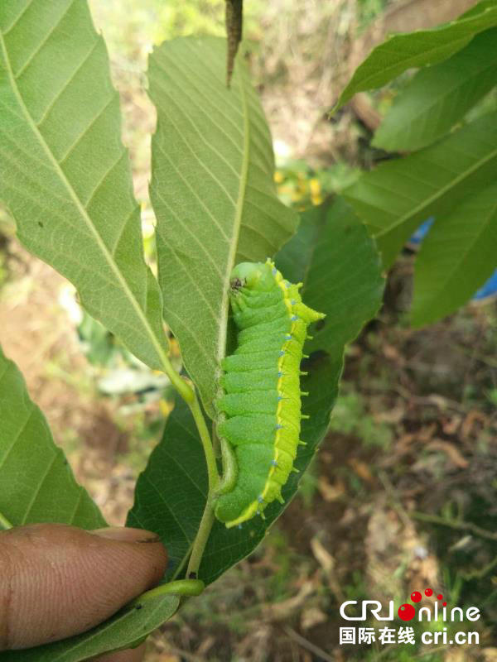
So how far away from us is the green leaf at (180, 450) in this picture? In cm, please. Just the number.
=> 17.0
